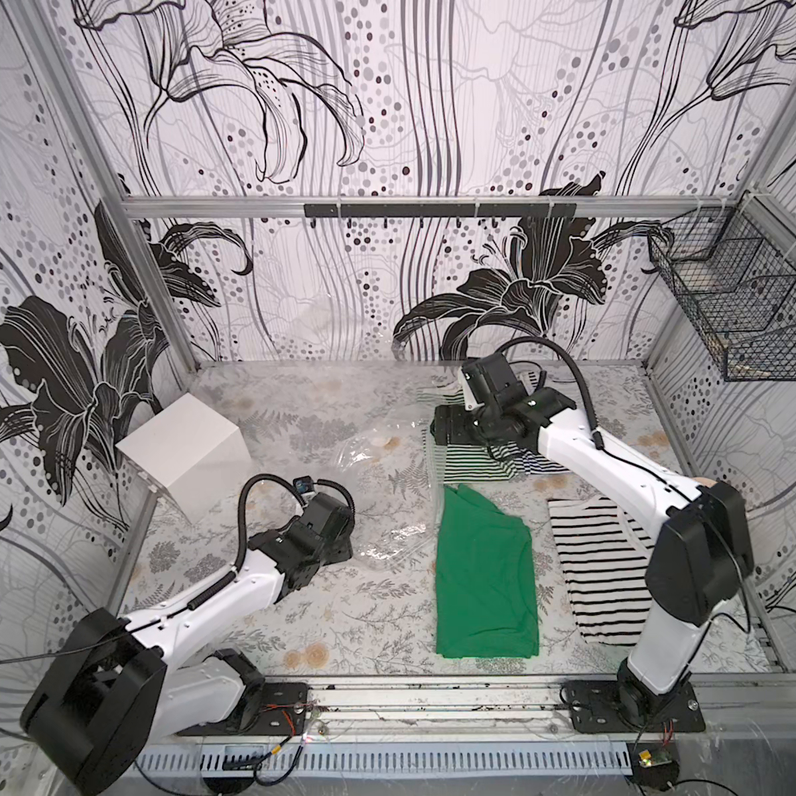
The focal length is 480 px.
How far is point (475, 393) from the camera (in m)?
0.711
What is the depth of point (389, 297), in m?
1.123
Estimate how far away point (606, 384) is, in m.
1.196
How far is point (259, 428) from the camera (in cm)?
111.2
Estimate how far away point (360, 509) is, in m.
0.983
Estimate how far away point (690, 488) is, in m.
0.497
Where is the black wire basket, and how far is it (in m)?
(756, 288), 0.918 m
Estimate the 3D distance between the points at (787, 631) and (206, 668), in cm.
95.3
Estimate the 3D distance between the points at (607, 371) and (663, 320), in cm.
17.4
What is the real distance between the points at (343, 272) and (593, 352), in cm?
66.9
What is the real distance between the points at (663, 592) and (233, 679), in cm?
53.2
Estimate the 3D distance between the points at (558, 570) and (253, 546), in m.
0.573
